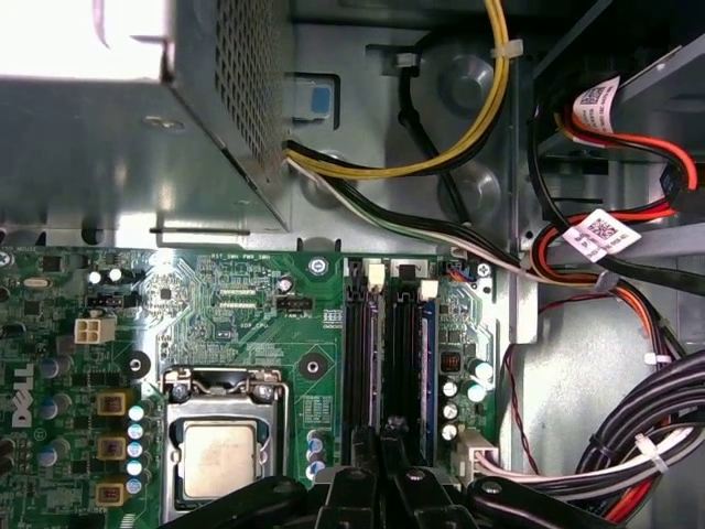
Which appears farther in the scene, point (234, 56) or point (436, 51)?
point (436, 51)

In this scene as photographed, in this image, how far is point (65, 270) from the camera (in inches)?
7.25

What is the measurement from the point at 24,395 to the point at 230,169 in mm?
165

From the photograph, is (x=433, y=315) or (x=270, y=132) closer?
(x=270, y=132)

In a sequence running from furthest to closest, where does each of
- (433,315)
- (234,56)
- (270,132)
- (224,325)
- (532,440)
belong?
(532,440)
(224,325)
(433,315)
(270,132)
(234,56)

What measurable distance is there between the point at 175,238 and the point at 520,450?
18.4 cm

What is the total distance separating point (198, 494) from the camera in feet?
0.59

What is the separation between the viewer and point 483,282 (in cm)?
19.3

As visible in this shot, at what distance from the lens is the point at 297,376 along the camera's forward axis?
18.8cm

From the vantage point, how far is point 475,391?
18.4 cm

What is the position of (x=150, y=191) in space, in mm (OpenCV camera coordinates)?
(-51, -20, 110)

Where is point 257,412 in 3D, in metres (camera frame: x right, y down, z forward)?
(-0.039, 0.059, 0.181)

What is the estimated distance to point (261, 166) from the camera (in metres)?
0.12

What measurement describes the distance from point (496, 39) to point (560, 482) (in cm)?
14.4

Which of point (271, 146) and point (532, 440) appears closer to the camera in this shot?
point (271, 146)

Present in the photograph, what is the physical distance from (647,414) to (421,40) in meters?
0.18

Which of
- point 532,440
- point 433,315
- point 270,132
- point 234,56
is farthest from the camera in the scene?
point 532,440

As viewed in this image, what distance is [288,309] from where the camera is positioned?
18.8 centimetres

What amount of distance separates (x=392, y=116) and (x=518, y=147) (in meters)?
0.06

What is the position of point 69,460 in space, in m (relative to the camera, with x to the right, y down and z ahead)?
(-0.118, 0.080, 0.182)

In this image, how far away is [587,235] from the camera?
125 mm

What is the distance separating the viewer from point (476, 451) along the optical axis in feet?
0.55

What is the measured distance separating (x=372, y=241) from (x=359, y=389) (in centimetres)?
6.6
